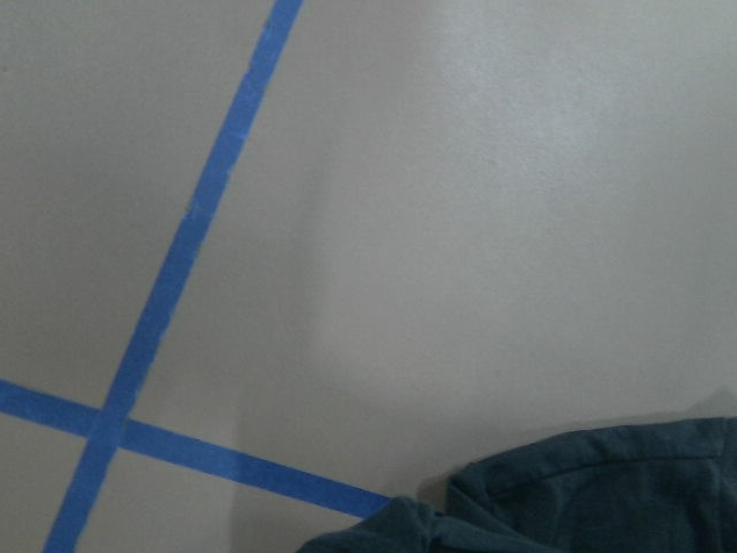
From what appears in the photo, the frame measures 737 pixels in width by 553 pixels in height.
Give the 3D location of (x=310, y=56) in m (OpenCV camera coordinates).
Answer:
(-0.024, -0.090, 0.222)

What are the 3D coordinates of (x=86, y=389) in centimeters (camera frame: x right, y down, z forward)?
(-9.6, 3.8, 18.3)

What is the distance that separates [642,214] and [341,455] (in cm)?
17.8

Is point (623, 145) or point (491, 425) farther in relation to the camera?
point (623, 145)

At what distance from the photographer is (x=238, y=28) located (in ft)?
0.708

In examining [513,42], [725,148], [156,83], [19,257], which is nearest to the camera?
[19,257]

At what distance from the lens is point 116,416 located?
18.4cm

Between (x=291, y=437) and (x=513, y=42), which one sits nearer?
(x=291, y=437)

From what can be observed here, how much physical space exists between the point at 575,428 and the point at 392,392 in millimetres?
83

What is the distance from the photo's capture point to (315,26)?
8.86 inches

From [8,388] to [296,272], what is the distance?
0.339 feet

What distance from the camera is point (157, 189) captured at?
19.8cm

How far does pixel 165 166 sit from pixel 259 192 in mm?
35

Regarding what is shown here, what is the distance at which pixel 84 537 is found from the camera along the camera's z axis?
176 mm

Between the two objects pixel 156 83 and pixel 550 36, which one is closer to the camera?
pixel 156 83

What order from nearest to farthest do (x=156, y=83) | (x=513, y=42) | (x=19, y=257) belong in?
(x=19, y=257)
(x=156, y=83)
(x=513, y=42)

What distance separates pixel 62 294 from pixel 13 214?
3.2 cm

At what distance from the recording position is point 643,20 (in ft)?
0.900

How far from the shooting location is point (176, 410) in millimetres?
189

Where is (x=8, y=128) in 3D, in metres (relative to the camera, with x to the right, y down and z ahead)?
(-0.126, -0.052, 0.188)

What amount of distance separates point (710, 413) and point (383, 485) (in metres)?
0.161

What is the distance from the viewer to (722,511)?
234mm

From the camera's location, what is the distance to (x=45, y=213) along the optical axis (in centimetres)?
18.7
